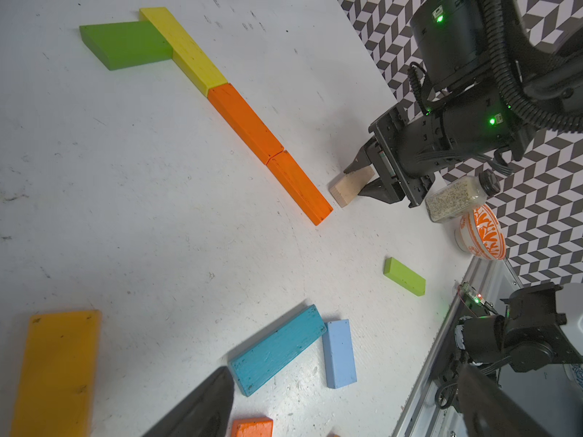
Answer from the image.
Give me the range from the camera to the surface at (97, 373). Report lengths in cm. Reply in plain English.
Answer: Around 18 centimetres.
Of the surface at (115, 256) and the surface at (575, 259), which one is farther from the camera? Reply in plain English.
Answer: My answer is the surface at (575, 259).
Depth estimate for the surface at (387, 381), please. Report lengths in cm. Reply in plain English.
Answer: The surface at (387, 381) sits about 27 centimetres away.
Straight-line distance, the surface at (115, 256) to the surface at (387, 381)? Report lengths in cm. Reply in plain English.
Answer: Best guess: 30 centimetres.
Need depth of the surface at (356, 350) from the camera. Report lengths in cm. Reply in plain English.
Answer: Depth: 27 centimetres.
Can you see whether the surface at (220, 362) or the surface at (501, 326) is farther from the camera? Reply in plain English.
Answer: The surface at (501, 326), I'd say.
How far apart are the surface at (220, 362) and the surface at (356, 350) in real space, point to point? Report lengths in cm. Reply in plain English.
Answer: About 15 centimetres apart.
